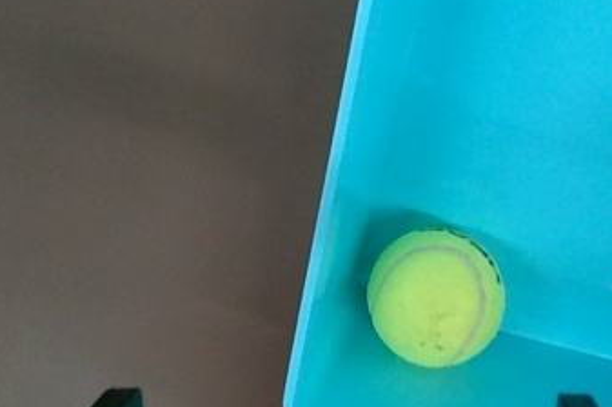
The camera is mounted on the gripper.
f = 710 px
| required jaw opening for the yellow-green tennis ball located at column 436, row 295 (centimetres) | 6.2 |
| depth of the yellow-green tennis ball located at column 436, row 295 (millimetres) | 309 |
